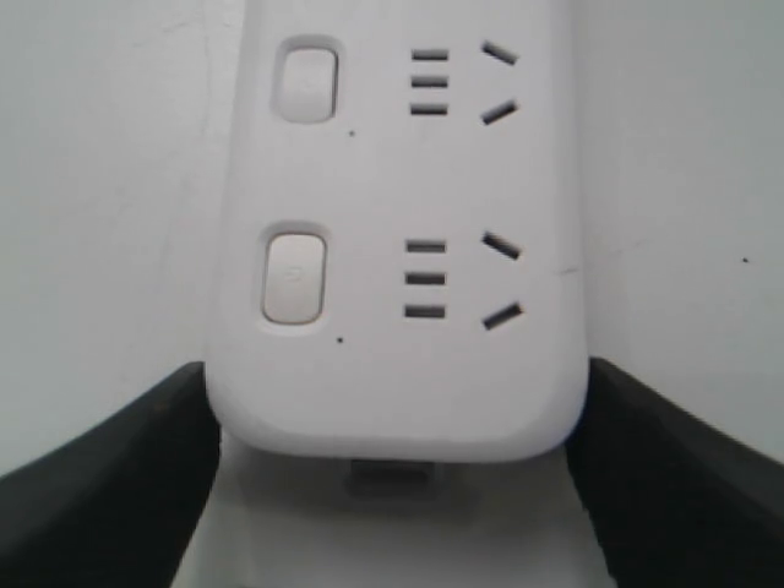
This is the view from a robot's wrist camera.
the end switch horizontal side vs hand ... left
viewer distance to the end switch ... 10 centimetres
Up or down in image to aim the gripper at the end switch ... up
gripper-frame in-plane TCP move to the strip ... left: 0 centimetres / up: 5 centimetres
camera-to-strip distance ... 11 centimetres
